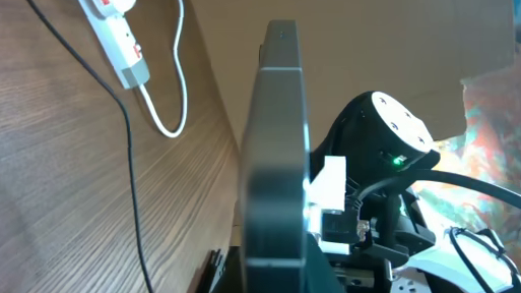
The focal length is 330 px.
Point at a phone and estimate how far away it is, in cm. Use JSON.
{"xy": [275, 156], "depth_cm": 5.7}
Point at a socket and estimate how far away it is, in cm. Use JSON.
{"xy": [104, 3], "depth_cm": 40.4}
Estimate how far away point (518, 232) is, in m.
2.489
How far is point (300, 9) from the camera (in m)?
0.824
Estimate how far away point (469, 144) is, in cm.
233.8
